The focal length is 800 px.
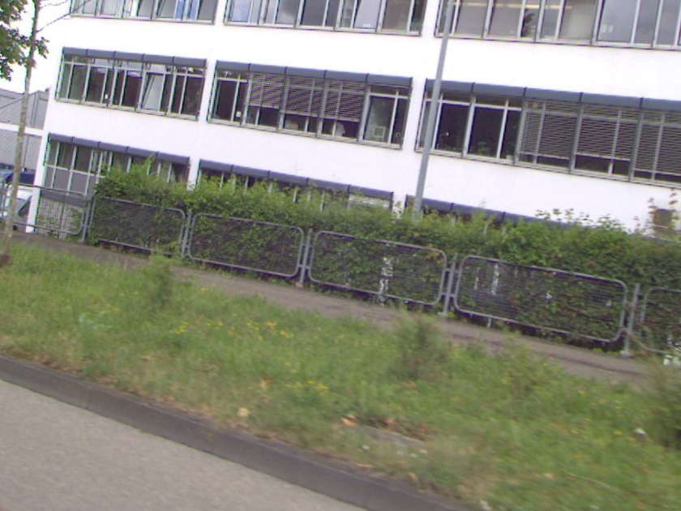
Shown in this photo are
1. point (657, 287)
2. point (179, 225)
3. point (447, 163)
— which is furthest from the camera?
point (447, 163)

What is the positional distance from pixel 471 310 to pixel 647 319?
2368mm

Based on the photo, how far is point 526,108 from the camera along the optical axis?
24164 millimetres

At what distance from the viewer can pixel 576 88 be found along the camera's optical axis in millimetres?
23339

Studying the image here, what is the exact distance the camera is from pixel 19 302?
6944mm

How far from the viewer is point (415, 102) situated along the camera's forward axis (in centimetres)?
2601

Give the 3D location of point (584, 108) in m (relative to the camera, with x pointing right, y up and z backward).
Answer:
(7.15, 4.17, -23.29)

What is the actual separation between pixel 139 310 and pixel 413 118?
19765 millimetres

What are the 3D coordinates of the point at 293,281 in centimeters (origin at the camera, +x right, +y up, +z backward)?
(-75, -39, -1300)

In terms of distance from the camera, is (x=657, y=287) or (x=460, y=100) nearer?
(x=657, y=287)

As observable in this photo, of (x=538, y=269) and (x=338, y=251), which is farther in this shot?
(x=338, y=251)

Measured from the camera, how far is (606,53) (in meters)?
22.9

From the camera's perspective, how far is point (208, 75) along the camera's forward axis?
30623 millimetres

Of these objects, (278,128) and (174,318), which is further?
(278,128)

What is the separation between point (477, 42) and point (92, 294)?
19.7 metres

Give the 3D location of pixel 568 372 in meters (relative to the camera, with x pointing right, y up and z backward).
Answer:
(2.32, -1.14, -8.25)

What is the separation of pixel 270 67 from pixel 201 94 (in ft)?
11.1

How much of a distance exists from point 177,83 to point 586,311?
2422 centimetres

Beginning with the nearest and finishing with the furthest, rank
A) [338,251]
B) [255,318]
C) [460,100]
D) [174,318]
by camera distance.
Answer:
[174,318], [255,318], [338,251], [460,100]

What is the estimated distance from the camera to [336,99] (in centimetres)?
3311

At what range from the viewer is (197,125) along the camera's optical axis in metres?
30.9

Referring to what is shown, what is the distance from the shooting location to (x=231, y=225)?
44.5ft

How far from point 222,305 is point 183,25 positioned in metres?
25.4
